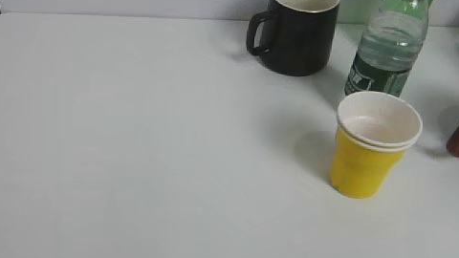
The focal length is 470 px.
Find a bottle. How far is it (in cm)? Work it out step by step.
Location: (393, 36)
Edge pixels: (370, 20), (422, 42)
Size in pixels = √((422 - 370)² + (42 - 20)²) = 56 px
Real size ≈ 5.4 cm
Depth = focal length × real size / size in pixels = 470 × 5.4 / 56 = 45.3 cm
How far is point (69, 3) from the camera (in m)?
0.67
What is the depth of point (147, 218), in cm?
43.0
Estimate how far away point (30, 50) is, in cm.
61.1
